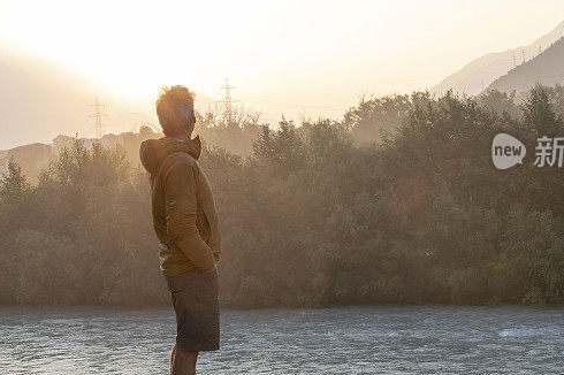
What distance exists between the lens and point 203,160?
45691 mm

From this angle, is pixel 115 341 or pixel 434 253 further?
pixel 434 253

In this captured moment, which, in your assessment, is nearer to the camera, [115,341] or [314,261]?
[115,341]

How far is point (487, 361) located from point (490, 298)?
14.3 m

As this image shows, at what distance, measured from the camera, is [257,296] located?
40.9 meters

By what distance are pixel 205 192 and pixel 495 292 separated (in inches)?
1252

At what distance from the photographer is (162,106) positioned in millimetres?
7829

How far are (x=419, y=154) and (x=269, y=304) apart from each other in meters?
11.4

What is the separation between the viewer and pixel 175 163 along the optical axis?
7.52 meters

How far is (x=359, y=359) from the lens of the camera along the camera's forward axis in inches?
980

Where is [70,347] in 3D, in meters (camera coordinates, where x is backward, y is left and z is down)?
(-30.26, 8.14, 6.18)

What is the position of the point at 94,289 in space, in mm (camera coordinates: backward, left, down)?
(-44036, 10525, 5719)

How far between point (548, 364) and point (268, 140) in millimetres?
25833

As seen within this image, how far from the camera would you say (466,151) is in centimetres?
4177

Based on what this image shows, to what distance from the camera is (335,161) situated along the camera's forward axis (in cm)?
4346

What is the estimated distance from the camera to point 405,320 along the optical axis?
33648 mm

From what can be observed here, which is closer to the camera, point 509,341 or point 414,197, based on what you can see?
point 509,341

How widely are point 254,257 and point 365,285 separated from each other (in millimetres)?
6367

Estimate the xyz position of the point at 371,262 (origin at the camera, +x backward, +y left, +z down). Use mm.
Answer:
(-40042, -4584, 3863)

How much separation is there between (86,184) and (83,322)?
522 inches

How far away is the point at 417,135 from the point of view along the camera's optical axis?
4296 cm

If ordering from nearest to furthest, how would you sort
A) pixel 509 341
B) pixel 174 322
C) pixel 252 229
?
pixel 509 341 < pixel 174 322 < pixel 252 229

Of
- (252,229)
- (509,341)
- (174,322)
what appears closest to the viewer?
(509,341)
